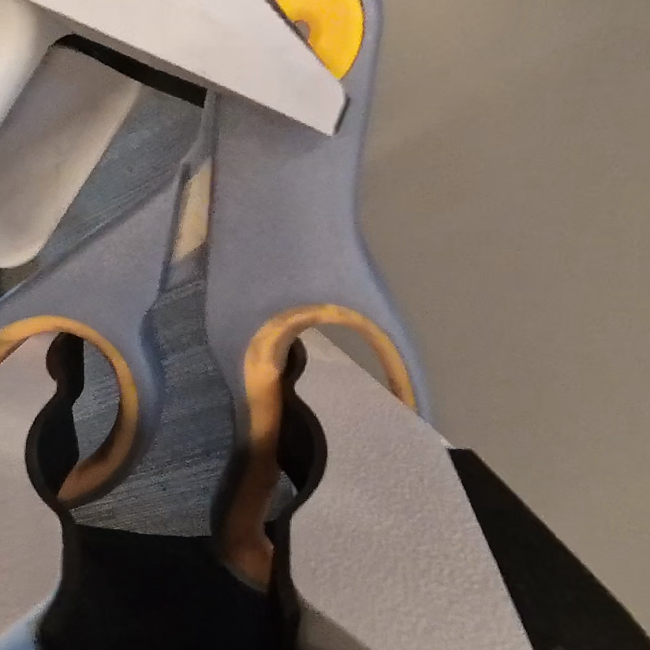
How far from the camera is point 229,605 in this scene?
0.51 meters

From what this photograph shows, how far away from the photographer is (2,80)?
0.253 feet

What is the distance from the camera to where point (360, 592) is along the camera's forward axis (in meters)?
0.07

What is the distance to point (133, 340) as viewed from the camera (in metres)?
0.10

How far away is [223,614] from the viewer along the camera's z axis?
19.72 inches

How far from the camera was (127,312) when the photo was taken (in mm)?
104

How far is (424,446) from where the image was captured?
99 millimetres

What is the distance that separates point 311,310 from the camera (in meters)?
0.10

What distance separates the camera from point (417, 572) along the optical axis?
0.08 metres
